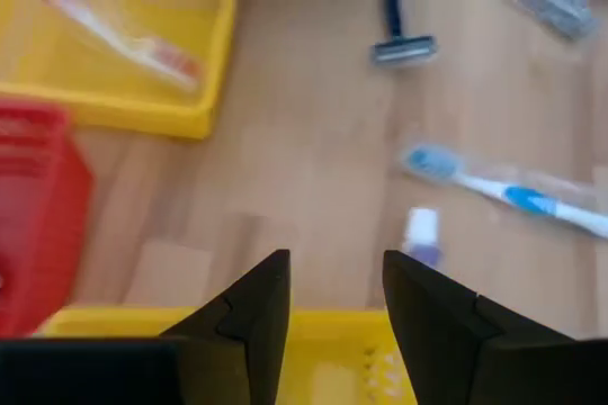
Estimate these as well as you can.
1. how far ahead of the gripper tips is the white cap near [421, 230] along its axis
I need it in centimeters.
8.6 centimeters.
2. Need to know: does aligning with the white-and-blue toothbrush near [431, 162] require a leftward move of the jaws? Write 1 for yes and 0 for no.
0
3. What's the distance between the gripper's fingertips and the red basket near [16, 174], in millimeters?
The fingertips are 212 millimeters from the red basket near [16, 174].
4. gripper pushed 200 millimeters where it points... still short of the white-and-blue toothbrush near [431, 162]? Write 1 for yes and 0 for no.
0
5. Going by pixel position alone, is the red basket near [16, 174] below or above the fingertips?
The red basket near [16, 174] appears above the fingertips in the picture.
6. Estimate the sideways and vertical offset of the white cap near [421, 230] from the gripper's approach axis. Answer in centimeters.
To line the gripper up with the white cap near [421, 230] in its own frame, it should move 5.3 centimeters right and 2.5 centimeters down.
